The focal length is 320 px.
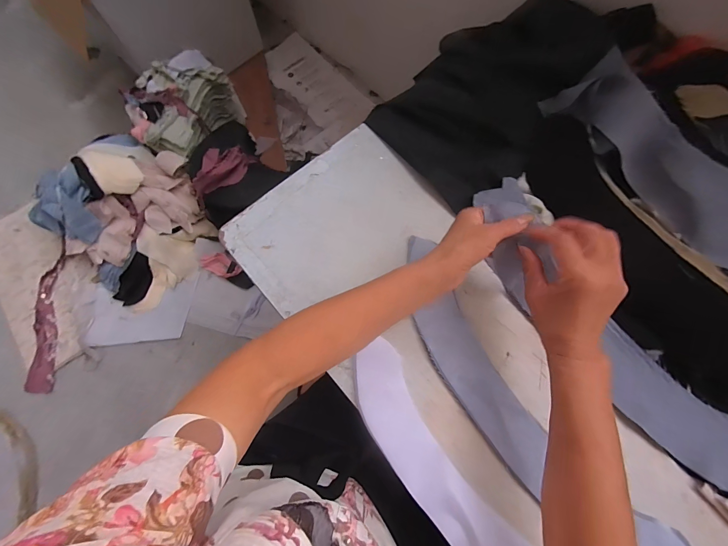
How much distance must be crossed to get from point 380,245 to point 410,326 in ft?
0.394

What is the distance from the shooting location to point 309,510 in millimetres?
274

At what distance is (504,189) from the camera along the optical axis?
1.465 ft

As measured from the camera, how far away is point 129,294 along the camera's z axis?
846mm

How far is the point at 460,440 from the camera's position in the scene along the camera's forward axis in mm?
379

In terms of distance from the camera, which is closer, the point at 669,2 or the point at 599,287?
the point at 599,287

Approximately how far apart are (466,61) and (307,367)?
0.538 metres

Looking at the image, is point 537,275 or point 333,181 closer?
point 537,275

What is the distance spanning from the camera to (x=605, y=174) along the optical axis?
1.340ft

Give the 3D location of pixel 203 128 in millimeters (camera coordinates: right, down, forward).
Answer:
(-451, -405, 901)

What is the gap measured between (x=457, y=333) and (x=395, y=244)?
5.71 inches

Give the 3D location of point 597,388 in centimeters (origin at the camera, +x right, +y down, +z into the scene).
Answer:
(20.5, 10.2, 28.1)

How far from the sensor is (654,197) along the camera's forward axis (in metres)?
0.392

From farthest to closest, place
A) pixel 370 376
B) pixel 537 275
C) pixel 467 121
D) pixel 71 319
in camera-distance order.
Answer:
pixel 71 319, pixel 467 121, pixel 370 376, pixel 537 275

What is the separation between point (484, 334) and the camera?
0.420 metres

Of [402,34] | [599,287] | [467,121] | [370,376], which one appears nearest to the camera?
[599,287]

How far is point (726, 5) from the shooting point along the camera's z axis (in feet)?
1.514

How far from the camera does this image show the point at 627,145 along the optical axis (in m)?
0.402

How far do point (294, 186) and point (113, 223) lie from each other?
623 mm

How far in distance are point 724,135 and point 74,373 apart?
132.2 cm

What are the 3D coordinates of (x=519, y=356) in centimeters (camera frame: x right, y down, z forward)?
(19.4, 10.5, 40.0)

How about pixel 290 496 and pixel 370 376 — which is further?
pixel 370 376

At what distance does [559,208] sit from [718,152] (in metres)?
0.179
